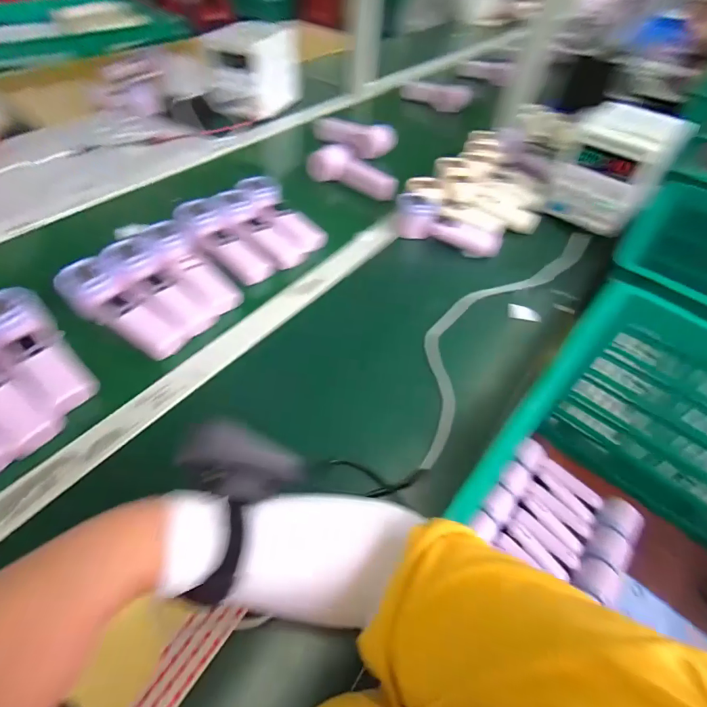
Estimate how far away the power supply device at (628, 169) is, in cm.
67.3
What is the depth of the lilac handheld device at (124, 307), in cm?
47.5
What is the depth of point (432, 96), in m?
1.111
